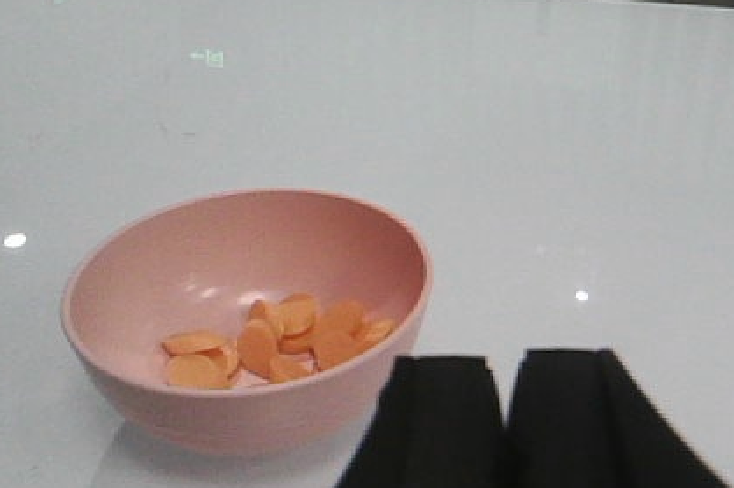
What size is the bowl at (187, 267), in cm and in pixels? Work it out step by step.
Physical size ≈ 12.2 cm
Opposite edges: (62, 322), (420, 322)
Size in the image = 420 − 62 = 358 px
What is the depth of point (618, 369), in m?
0.106
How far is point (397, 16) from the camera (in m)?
0.804
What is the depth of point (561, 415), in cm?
9.3
